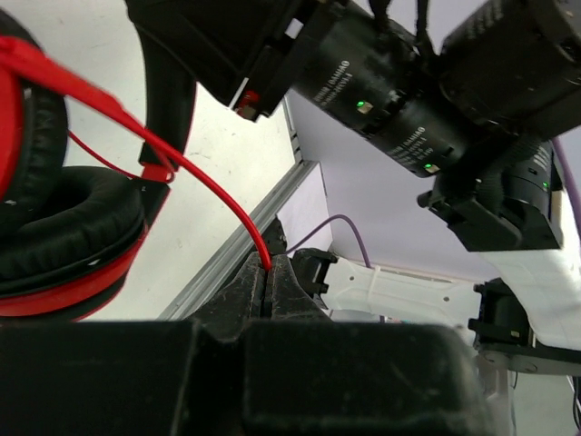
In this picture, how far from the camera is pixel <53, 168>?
About 119 millimetres
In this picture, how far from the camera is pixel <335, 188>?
About 800 millimetres
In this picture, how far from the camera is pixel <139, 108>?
About 378 millimetres
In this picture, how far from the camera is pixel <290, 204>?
About 693 millimetres
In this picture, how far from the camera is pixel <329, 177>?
About 787 millimetres
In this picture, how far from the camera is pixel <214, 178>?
About 497 millimetres
